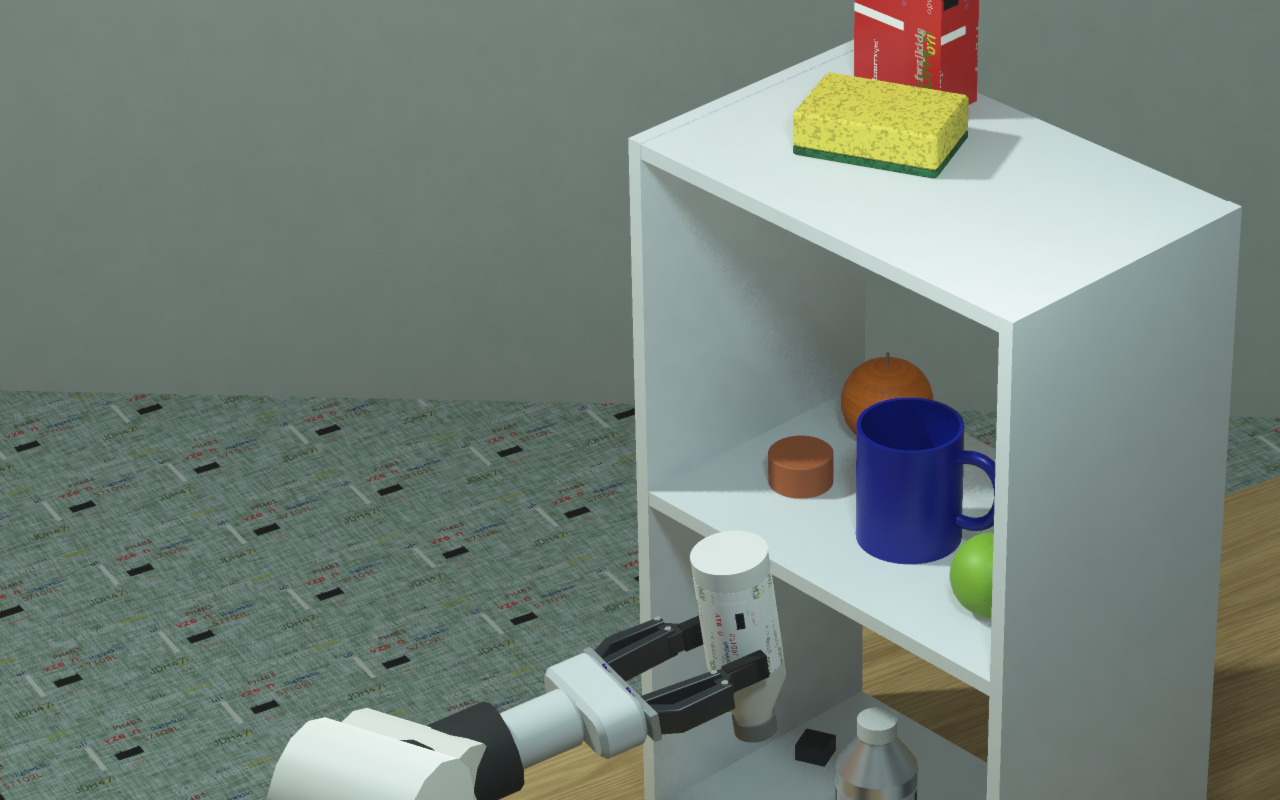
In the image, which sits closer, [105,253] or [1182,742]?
[1182,742]

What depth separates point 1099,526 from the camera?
2887mm

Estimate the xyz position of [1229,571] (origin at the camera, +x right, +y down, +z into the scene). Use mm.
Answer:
(500, 145, 3550)

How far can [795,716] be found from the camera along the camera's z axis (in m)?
3.34

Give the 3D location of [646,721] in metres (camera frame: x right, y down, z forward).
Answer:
(0.004, 0.211, 2.753)

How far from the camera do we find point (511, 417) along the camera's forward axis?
5.44 metres

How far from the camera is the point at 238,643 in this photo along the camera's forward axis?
5.00m

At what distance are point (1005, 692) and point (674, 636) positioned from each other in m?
0.24

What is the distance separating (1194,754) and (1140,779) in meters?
0.06

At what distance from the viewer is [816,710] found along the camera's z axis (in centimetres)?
335.6

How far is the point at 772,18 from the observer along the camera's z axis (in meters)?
5.16

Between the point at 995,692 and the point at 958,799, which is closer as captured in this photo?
the point at 995,692

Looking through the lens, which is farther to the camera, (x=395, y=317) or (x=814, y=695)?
(x=395, y=317)

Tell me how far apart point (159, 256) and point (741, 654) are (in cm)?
272.3

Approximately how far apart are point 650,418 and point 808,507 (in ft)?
0.44

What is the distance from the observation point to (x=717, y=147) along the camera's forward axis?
295.5cm

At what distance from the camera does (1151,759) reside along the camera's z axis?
304.4 cm
